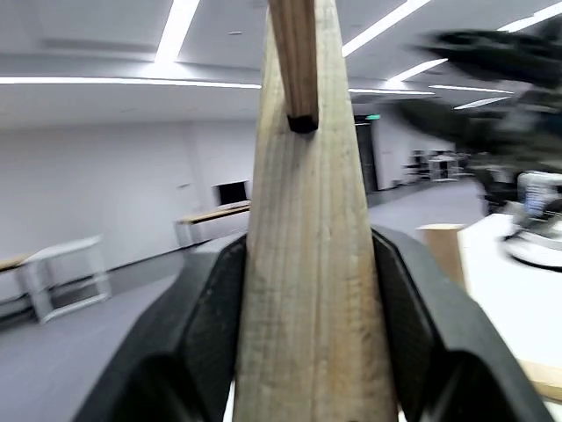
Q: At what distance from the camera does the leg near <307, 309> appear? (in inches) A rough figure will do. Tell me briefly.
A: Measured from the camera, the leg near <307, 309> is 3 in away.
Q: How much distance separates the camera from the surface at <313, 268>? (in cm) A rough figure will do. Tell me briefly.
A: Measured from the camera, the surface at <313, 268> is 8 cm away.
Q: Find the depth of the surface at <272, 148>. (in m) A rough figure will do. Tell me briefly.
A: The camera is separated from the surface at <272, 148> by 0.09 m.
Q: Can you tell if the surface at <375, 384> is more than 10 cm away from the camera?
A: no
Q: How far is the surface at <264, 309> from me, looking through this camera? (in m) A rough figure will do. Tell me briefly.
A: Relative to the camera, the surface at <264, 309> sits at a depth of 0.07 m.
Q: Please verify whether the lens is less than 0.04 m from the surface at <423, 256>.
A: no
